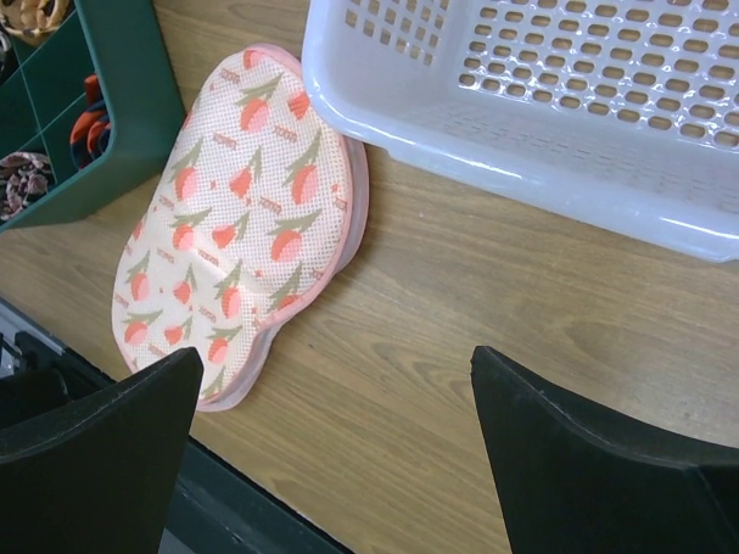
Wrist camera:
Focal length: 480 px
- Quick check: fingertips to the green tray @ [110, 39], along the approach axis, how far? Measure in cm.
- 29.7 centimeters
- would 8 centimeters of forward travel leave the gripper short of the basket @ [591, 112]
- yep
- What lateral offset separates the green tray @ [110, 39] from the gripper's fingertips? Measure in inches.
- left: 6.9 inches
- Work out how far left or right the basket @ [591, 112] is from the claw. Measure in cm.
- right: 14.3 centimeters
